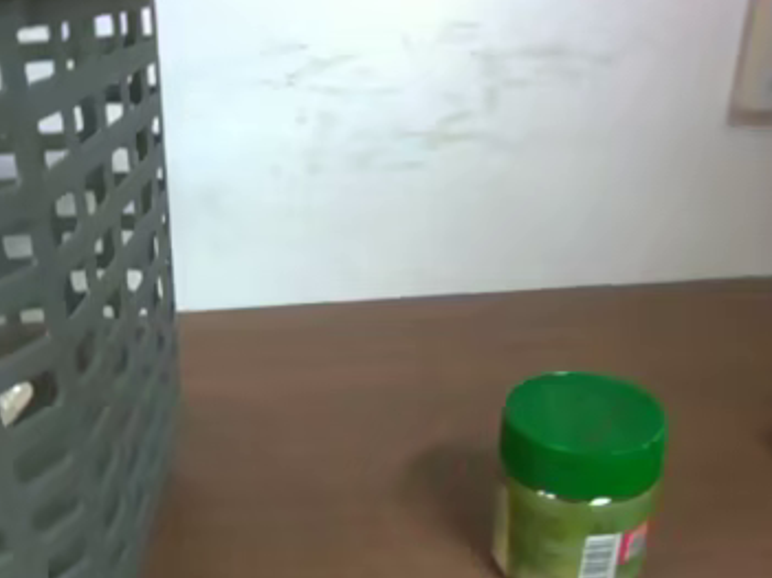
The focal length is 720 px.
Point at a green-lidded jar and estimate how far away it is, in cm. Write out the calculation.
Location: (581, 420)
Endpoints: (504, 478), (655, 495)
Apparent size = √((655 - 504)² + (495 - 478)²) = 152 px
True size ≈ 5.8 cm
Depth = focal length · true size / apparent size = 720 · 5.8 / 152 = 27.5 cm
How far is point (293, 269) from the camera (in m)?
0.608
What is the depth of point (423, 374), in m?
0.499
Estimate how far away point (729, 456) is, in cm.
39.8
